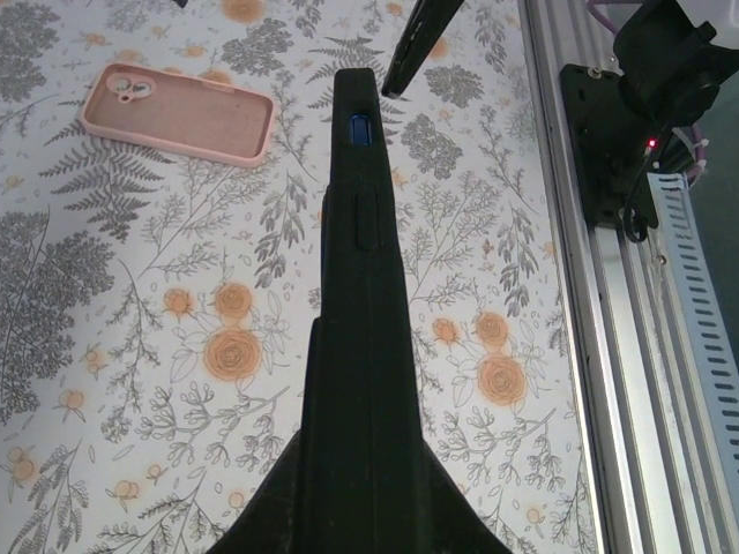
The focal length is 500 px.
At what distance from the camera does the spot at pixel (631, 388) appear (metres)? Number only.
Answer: 0.41
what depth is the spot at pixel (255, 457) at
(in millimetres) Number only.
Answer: 327
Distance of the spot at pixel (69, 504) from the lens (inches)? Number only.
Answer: 12
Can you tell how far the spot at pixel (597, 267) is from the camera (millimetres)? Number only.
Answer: 455
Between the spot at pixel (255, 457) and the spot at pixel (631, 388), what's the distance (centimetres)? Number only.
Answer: 30
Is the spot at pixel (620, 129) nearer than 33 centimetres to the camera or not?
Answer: Nope
